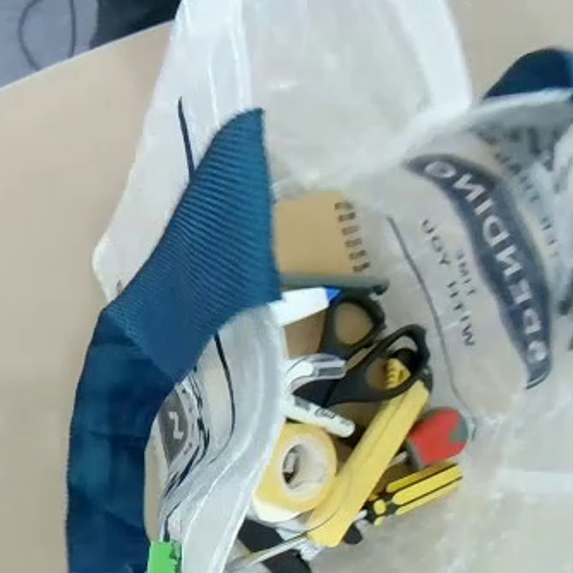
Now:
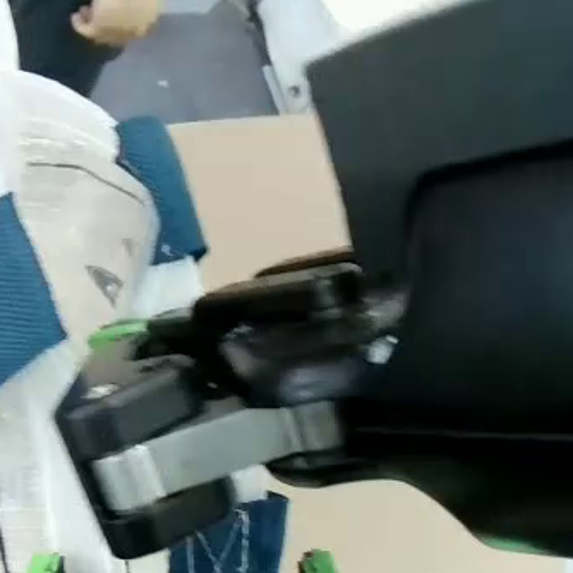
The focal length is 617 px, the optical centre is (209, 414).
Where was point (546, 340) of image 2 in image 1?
moved
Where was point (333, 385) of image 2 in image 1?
moved
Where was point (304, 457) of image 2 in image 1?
moved
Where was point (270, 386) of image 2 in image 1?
moved
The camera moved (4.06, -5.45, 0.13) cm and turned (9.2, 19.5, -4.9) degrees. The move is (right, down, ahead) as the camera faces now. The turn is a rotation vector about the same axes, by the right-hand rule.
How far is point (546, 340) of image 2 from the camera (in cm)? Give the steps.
Same point in image 1: it moved, so can't triangulate
Estimated depth ≈ 6.5 cm
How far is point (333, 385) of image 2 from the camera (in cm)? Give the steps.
Same point in image 1: it moved, so can't triangulate
Estimated depth ≈ 8.8 cm
